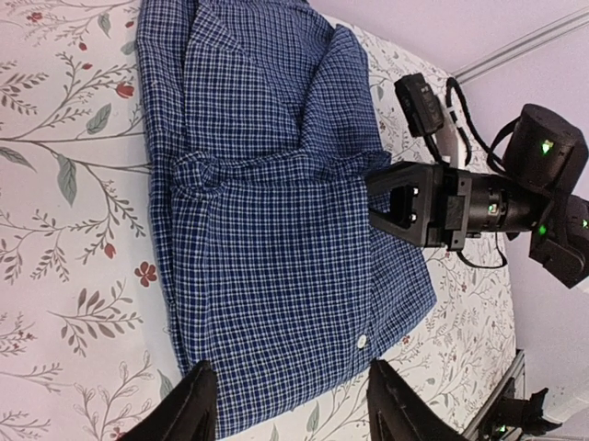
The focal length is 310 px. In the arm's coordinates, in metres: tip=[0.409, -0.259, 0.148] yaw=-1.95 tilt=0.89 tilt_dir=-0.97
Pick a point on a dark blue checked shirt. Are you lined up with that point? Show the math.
Dark blue checked shirt: pixel (287, 293)
Going straight down, the gripper lands at: (192, 334)
Gap right in the picture: about 0.077 m
Gap up in the picture: about 0.029 m
Picture right, in the arm's axes = (cos(yaw), sin(yaw)) = (cos(-1.95), sin(-1.95)) = (-0.370, -0.929)
Picture up, in the arm's axes = (-sin(yaw), cos(yaw)) = (0.929, -0.370)
Move = gap right * picture right + gap up * picture up = 0.077 * (-0.370, -0.929) + 0.029 * (0.929, -0.370) = (-0.002, -0.082) m
New position = tip + move = (0.409, -0.259) + (-0.002, -0.082) = (0.407, -0.341) m
Distance to move = sqrt((-0.002)^2 + (-0.082)^2) = 0.082 m
Lined up (within 0.02 m)? 0.082 >= 0.02, so no
